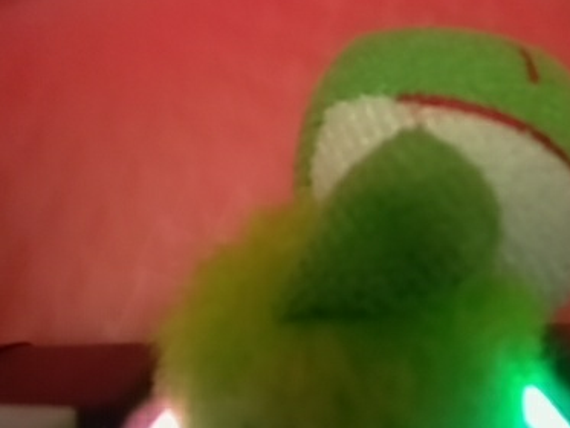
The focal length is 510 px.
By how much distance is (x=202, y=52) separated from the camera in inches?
2.90

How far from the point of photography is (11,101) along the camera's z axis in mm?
71

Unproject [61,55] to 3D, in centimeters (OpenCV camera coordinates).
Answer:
(-3.2, -2.2, 7.2)

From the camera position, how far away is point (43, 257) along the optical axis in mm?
68

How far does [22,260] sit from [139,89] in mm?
28

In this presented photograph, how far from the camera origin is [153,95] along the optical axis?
7.2cm

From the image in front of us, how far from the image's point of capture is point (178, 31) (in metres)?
0.074

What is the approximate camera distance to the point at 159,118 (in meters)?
0.072

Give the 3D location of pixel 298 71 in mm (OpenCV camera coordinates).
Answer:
(2, -21, 74)

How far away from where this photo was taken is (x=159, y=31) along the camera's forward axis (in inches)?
2.90

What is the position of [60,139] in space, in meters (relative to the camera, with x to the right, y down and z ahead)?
(-0.031, -0.010, 0.071)

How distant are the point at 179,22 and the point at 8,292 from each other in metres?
0.044

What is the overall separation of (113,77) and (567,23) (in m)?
0.073

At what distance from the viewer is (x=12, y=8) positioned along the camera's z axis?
0.073 meters

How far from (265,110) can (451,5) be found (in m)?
0.035

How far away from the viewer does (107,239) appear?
6.9 centimetres
